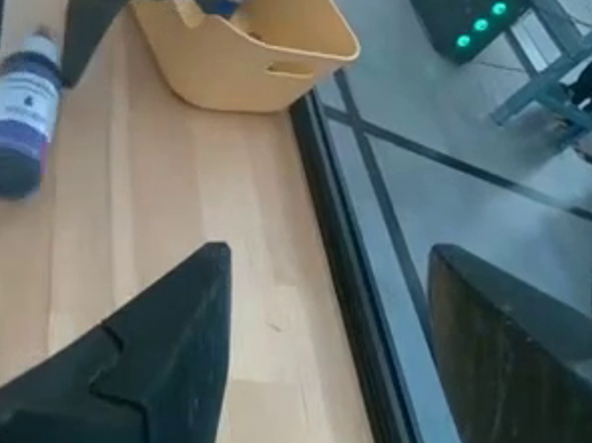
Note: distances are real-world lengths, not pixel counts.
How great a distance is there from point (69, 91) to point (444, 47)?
10.143 feet

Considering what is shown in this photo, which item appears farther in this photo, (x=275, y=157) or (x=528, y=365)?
(x=275, y=157)

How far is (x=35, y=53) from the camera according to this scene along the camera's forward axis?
1.134 feet

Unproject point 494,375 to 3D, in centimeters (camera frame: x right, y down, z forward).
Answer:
(2.5, 1.9, 8.5)

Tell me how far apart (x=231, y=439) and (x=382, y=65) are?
2.548 meters

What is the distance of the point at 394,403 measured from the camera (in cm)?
38.2

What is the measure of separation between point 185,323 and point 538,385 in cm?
4.0

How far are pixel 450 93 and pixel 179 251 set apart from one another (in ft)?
9.233

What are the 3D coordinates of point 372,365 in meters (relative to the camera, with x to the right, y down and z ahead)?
(0.045, 0.085, 0.395)

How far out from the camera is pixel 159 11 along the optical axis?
16.59 inches

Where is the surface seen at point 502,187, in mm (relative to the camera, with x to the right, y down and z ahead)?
(862, -147, 2770)

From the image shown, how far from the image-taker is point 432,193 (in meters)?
2.349

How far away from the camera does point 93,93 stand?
389mm

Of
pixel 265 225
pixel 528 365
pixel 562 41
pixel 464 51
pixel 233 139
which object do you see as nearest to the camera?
pixel 528 365

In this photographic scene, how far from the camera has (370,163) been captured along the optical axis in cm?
220.2

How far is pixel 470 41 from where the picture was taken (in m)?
3.181

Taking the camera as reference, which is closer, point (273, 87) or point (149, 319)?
point (149, 319)

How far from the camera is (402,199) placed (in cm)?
220.2

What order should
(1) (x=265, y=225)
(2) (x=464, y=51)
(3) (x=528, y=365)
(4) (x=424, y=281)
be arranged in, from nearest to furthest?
(3) (x=528, y=365) < (1) (x=265, y=225) < (4) (x=424, y=281) < (2) (x=464, y=51)

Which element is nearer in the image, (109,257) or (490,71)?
(109,257)

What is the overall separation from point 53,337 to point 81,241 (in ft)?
0.183

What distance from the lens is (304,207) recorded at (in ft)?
1.503
